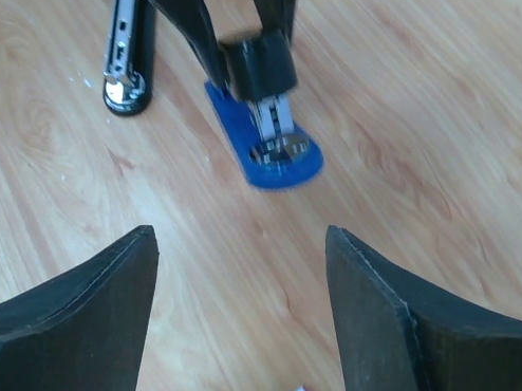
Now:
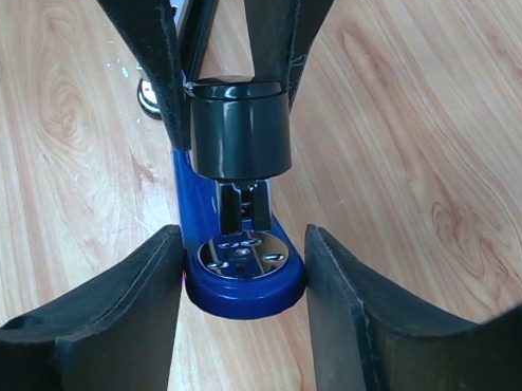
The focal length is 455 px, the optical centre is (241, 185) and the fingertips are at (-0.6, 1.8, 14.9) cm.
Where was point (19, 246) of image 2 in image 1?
[23, 244]
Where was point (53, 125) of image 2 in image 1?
[31, 137]
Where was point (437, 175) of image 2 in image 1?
[358, 122]
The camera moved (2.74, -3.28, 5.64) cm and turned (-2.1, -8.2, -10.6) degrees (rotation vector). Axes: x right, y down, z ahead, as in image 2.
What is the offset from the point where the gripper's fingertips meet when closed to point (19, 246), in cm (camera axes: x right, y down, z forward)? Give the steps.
In image 1: (23, 244)
Lens distortion: small
Without the rotation = (23, 244) rotated by (2.1, 8.2, 10.6) degrees = (93, 192)
Disparity in x = 93 − 19 = 74 px
Pixels from centre = 93 − 241 = -148 px
Depth = (focal length × move right − pixels from centre × move ahead) / disparity = (455 × 2.74 − (-148) × 5.64) / 74 = (1246.7 − (-834.72)) / 74 = 2081.42 / 74 = 28.1 cm
Right of the camera = (x − centre x) × depth / focal length = (19 − 241) × 28.1 / 455 = -13.7 cm
Down from the camera = (y − centre y) × depth / focal length = (246 − 185) × 28.1 / 455 = 3.8 cm
Offset = (right, down, depth) − fingertips = (-13.7, 3.8, 28.1) − (-0.6, 1.8, 14.9) = (-13.1, 2.0, 13.2) cm
Between the fingers? no
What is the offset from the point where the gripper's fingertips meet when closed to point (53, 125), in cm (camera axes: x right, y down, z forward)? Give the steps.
In image 1: (31, 137)
Lens distortion: small
Without the rotation = (31, 137) rotated by (2.1, 8.2, 10.6) degrees = (117, 93)
Disparity in x = 117 − 53 = 64 px
Pixels from centre = 117 − 241 = -124 px
Depth = (focal length × move right − pixels from centre × move ahead) / disparity = (455 × 2.74 − (-124) × 5.64) / 64 = (1246.7 − (-699.36)) / 64 = 1946.06 / 64 = 30.4 cm
Right of the camera = (x − centre x) × depth / focal length = (53 − 241) × 30.4 / 455 = -12.6 cm
Down from the camera = (y − centre y) × depth / focal length = (125 − 185) × 30.4 / 455 = -4.0 cm
Offset = (right, down, depth) − fingertips = (-12.6, -4.0, 30.4) − (-0.6, 1.8, 14.9) = (-12.0, -5.8, 15.5) cm
Between the fingers? no
